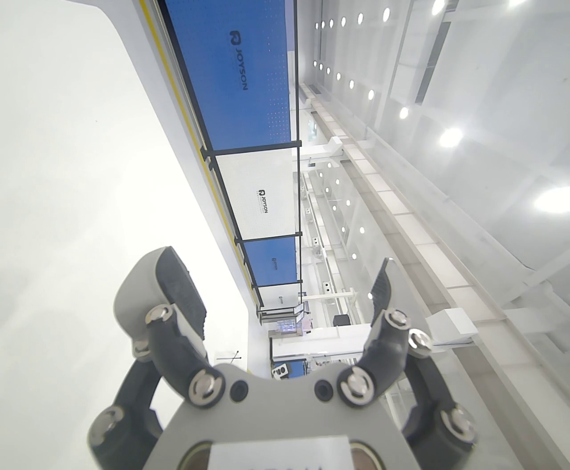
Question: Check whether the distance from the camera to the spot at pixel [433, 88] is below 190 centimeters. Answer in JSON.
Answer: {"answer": false}

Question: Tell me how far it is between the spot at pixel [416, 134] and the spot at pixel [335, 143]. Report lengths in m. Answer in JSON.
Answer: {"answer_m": 2.171}

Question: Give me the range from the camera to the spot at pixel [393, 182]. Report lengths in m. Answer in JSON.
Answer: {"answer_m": 4.558}

